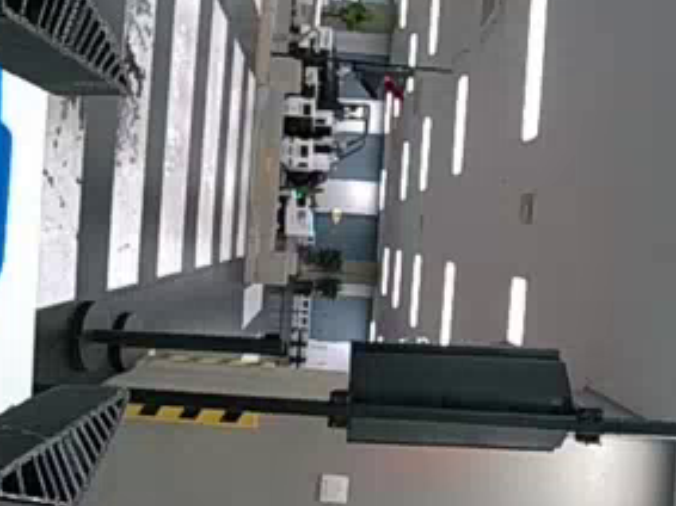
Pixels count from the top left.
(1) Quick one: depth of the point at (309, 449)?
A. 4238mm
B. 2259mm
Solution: B
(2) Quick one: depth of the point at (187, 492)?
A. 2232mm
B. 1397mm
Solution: A
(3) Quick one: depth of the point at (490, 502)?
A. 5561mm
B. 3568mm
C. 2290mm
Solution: C
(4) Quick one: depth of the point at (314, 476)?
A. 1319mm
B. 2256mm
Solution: B
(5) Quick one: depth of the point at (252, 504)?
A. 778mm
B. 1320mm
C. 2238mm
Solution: C
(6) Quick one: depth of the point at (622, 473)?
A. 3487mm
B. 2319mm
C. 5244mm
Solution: B
